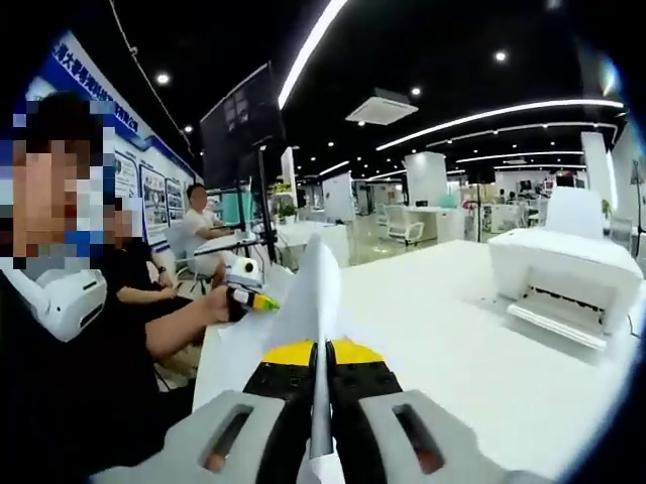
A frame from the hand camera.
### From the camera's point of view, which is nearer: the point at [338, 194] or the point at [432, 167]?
The point at [338, 194].

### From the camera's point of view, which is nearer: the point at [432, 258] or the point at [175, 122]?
The point at [432, 258].

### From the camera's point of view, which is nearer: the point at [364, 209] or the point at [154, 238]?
The point at [154, 238].

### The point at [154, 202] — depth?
2.32 meters.

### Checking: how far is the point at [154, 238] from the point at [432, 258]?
3.09 meters.

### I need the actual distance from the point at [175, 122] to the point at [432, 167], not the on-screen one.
6.11 meters.

